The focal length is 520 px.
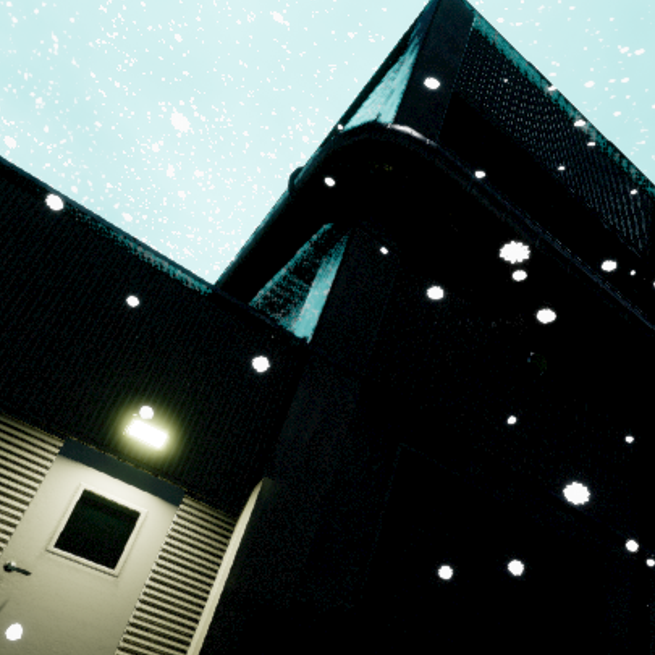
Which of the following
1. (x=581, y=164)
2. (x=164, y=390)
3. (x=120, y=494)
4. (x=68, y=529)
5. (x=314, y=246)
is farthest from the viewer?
(x=581, y=164)

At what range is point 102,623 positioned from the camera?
5016mm

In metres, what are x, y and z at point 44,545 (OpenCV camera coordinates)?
(-3.01, 2.32, 5.03)

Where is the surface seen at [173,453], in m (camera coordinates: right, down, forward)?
(-1.89, 1.56, 6.06)

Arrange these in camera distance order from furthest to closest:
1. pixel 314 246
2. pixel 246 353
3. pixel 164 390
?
pixel 314 246 > pixel 246 353 > pixel 164 390

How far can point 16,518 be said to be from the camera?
496 centimetres

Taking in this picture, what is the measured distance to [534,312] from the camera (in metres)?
10.9

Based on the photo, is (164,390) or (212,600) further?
(164,390)

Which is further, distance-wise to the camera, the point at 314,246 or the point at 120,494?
the point at 314,246

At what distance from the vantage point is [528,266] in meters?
9.70

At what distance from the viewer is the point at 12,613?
4650 mm

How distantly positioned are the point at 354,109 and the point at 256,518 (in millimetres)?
13029

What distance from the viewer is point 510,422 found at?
9359 mm

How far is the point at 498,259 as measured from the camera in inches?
382

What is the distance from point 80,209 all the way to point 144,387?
7.48 feet

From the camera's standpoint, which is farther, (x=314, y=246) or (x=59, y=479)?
(x=314, y=246)

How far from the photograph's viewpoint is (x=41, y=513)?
16.8ft

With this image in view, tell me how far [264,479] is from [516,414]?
5.34 m

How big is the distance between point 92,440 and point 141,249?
248cm

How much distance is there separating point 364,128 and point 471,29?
5.93 metres

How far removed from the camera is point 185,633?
5343 millimetres

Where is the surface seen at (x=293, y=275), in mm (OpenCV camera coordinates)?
(-801, -1075, 11870)

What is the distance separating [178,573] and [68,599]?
1.18 meters
